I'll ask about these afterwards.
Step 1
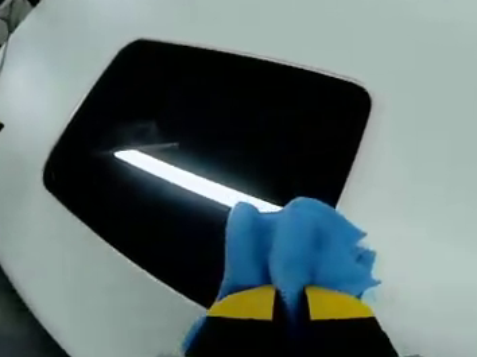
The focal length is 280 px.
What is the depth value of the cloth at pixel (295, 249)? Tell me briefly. That's 10.9 cm.
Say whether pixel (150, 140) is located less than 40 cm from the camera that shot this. Yes
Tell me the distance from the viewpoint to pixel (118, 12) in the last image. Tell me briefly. 28.8 cm or so.
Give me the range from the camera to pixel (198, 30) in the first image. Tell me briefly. It's roughly 22.7 cm from the lens.
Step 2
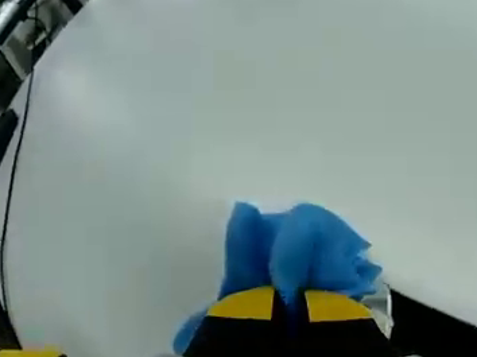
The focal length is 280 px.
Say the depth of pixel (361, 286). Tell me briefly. Around 10.9 cm.
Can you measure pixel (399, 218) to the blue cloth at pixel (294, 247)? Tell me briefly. Looks like 6.2 cm.
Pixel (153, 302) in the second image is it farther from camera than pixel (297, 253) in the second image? Yes
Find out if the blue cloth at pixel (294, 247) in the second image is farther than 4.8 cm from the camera Yes
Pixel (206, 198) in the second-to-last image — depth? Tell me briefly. Approximately 16.0 cm.
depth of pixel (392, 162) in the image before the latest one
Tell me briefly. Depth: 14.4 cm.
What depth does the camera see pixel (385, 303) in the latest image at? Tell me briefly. 10.8 cm from the camera.
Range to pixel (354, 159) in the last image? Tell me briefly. I'd estimate 14.6 cm.
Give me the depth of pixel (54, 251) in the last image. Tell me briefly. The camera is 20.9 cm from pixel (54, 251) in the last image.
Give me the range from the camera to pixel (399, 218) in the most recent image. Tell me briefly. 12.7 cm or so.
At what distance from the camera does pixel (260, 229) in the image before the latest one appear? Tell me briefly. Its depth is about 12.1 cm.
